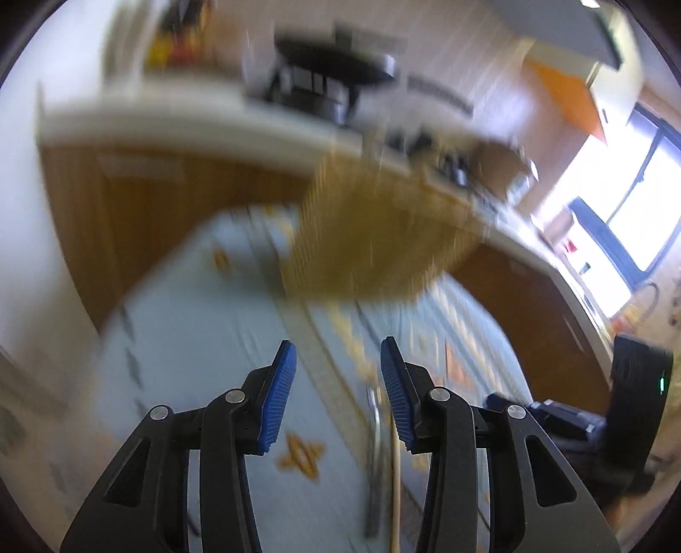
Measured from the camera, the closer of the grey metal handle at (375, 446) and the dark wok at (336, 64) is the grey metal handle.
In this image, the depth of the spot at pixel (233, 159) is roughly 30 centimeters.
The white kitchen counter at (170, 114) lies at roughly 22 centimeters from the camera.
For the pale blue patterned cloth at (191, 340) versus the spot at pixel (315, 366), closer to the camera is the pale blue patterned cloth at (191, 340).
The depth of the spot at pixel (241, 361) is 20 centimeters.
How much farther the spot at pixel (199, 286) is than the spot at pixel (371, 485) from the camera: 5 centimeters.
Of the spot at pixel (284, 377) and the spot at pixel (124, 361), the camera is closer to the spot at pixel (284, 377).
